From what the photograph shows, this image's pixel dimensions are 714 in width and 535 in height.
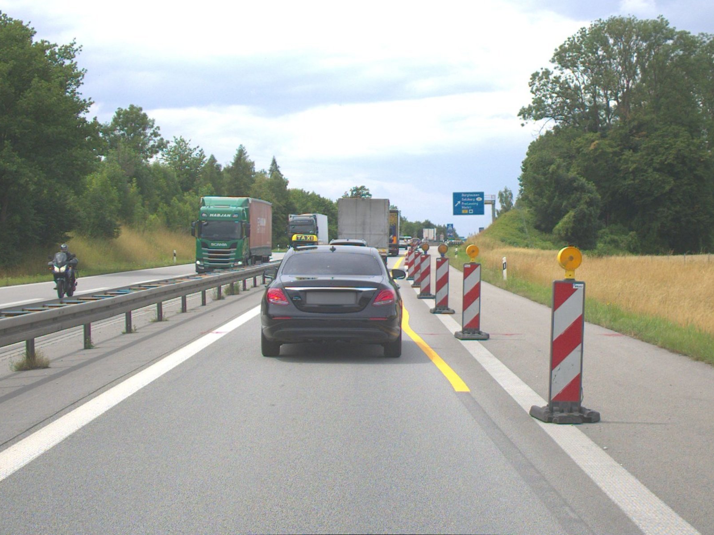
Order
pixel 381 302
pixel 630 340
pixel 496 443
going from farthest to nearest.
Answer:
pixel 630 340, pixel 381 302, pixel 496 443

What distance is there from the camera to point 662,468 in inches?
410

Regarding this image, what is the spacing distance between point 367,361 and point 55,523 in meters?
11.3

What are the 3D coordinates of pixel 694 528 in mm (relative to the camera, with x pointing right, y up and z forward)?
(1822, -1404, 8248)

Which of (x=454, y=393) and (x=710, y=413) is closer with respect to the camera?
(x=710, y=413)

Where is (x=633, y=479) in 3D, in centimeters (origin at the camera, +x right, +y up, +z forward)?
(178, -136, 987)

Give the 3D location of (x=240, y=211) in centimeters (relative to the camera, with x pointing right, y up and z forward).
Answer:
(-592, 283, 7794)

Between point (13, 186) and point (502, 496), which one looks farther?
point (13, 186)

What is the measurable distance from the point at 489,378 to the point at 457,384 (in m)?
0.96

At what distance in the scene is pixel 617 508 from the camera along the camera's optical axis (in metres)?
8.86

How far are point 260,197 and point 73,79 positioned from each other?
11.2 m

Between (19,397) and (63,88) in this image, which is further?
(63,88)

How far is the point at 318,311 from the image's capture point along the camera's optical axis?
18314 mm

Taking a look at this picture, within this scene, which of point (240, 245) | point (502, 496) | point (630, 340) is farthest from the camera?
point (240, 245)

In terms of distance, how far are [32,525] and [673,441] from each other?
18.4ft

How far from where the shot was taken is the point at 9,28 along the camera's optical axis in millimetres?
79386

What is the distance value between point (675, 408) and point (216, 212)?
64.8 meters

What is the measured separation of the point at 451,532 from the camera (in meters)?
8.09

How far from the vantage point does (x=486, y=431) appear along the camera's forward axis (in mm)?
12450

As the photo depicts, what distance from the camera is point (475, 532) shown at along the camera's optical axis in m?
8.12

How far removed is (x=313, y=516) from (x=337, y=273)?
32.7ft

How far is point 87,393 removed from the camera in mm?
15336

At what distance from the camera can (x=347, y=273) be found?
18.3 meters
